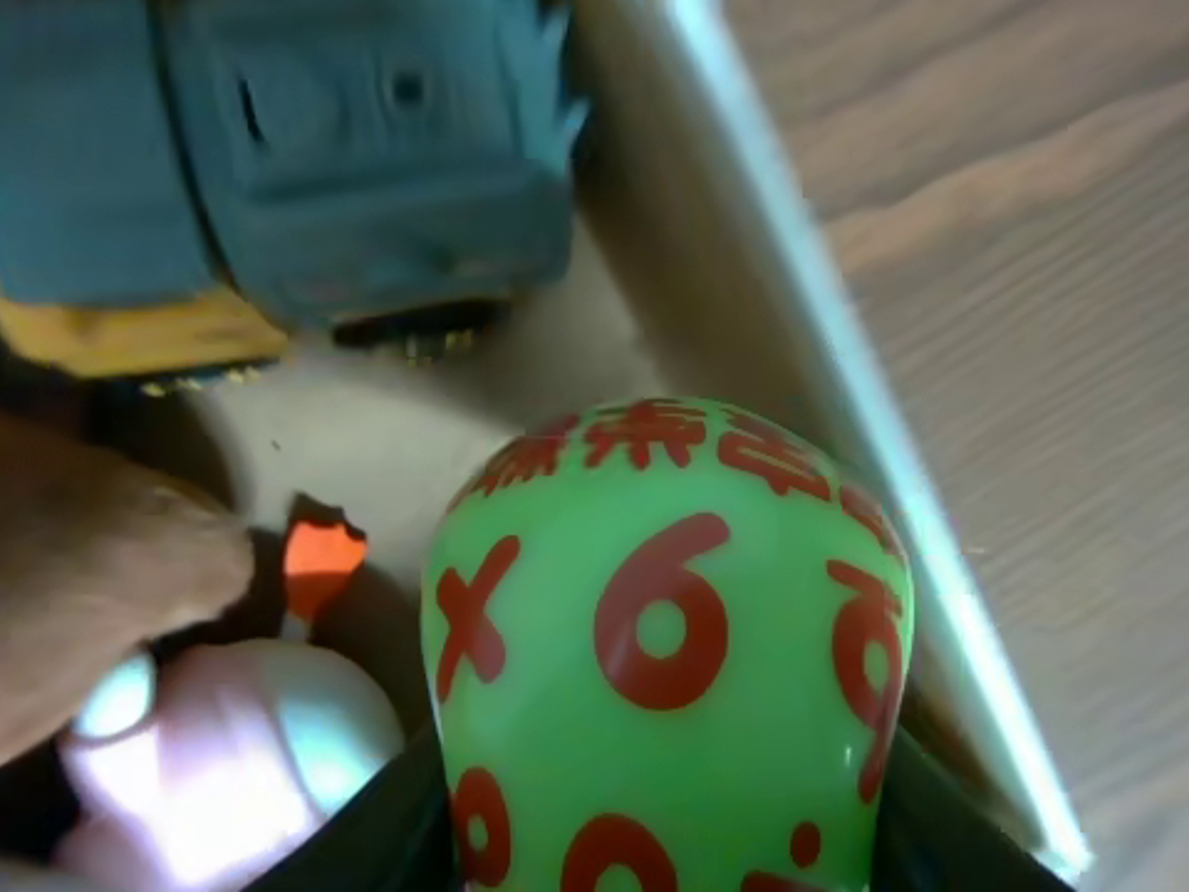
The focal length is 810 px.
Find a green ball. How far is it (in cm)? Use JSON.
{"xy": [670, 590], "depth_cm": 6.5}
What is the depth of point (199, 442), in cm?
17.2
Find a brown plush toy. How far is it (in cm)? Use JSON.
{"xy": [40, 556], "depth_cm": 12.0}
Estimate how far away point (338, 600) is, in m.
0.18
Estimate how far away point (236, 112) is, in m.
0.10
